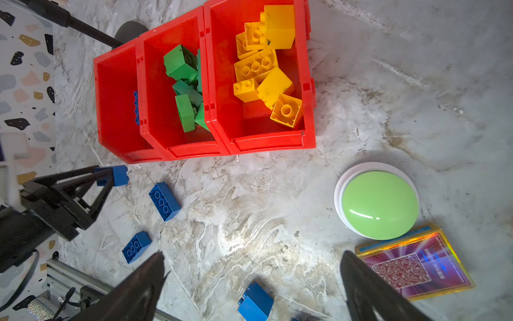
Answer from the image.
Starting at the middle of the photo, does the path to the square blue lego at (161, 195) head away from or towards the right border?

Away from.

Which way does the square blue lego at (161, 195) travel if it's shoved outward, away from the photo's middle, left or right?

Left.

